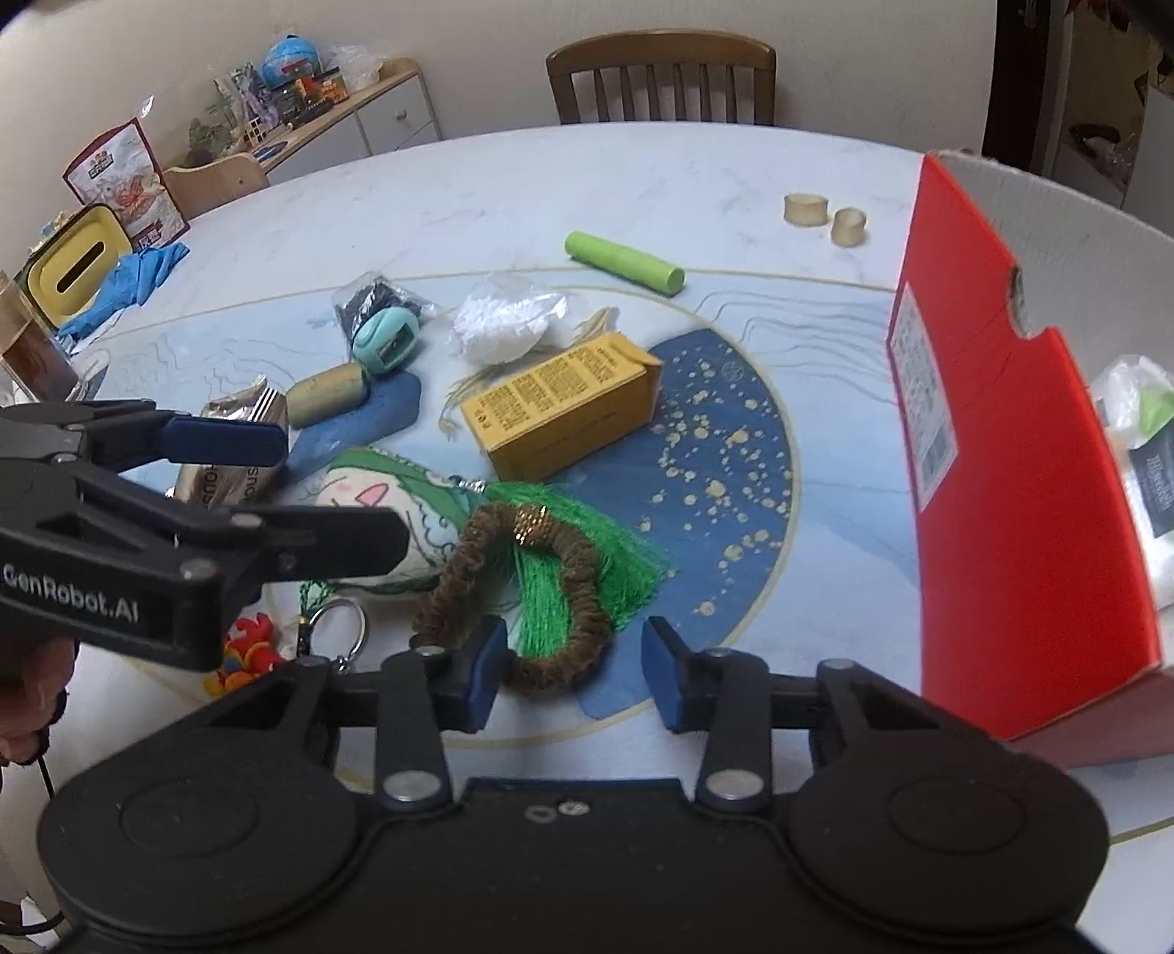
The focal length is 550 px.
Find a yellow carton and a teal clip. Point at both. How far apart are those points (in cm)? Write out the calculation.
Yellow carton: at (577, 402), depth ≈ 20.4 cm
Teal clip: at (389, 336), depth ≈ 26.6 cm
Offset in the image plane ≈ 11.0 cm
Depth offset = 26.6 - 20.4 = 6.2 cm
Total distance = √(offset in the image plane² + depth offset²) = √(11.0² + 6.2²) = 12.6 cm
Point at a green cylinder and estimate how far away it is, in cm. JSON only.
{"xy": [637, 266], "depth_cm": 28.1}
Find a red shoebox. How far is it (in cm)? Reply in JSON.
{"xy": [992, 627], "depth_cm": 11.0}
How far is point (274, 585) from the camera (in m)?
0.217
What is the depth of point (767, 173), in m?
0.365
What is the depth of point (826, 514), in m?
0.195
